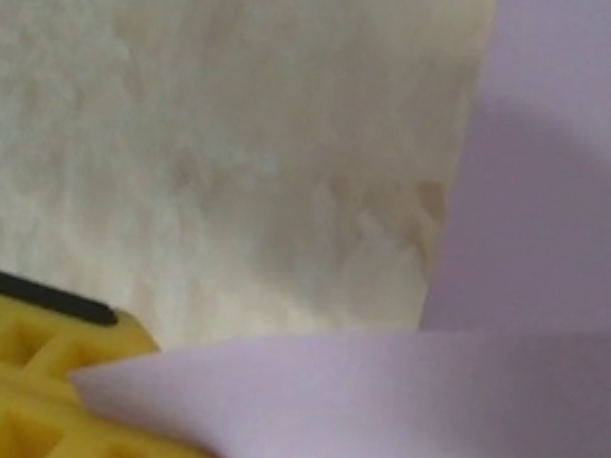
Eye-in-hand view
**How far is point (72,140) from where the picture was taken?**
approx. 16.4 in

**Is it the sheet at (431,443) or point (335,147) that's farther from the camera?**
point (335,147)

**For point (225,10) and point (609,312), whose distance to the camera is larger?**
point (225,10)

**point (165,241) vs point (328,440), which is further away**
point (165,241)

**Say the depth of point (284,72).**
approx. 10.0 in

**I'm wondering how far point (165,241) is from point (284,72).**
approx. 3.6 in

